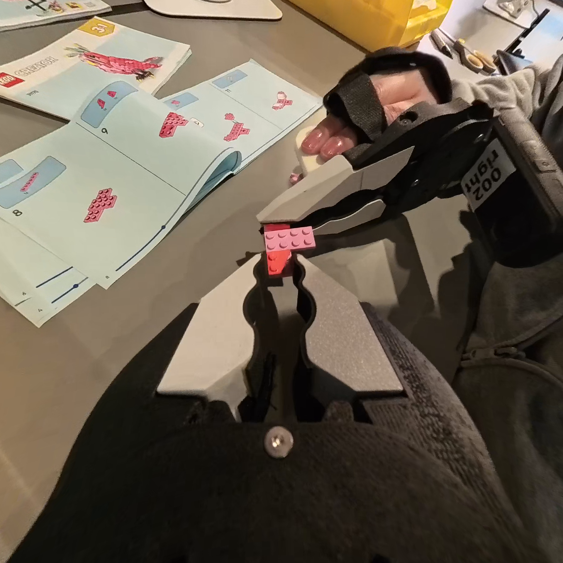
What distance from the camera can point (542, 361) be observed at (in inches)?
5.94

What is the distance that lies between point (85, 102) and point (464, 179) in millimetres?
317

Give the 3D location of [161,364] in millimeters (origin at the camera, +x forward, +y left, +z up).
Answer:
(71, 36, -25)

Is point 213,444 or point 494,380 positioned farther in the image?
point 494,380

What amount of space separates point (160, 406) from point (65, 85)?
349 mm

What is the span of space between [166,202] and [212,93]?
0.187 metres

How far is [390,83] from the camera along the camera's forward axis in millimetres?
152

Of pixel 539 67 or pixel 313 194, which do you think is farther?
pixel 539 67

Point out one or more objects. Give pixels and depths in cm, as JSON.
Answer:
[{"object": "red-and-pink assembly", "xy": [284, 247], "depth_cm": 14.9}]

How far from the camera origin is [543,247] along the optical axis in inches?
5.17

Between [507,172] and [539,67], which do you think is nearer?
[507,172]

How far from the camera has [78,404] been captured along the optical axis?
13.9 cm

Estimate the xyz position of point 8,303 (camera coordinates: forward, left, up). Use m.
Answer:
(0.153, 0.177, -0.014)

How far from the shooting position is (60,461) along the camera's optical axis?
0.416 ft

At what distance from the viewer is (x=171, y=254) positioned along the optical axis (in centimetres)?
19.0

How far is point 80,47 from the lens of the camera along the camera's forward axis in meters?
0.275

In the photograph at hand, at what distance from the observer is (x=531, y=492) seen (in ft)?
0.415

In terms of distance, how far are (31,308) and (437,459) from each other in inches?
8.80
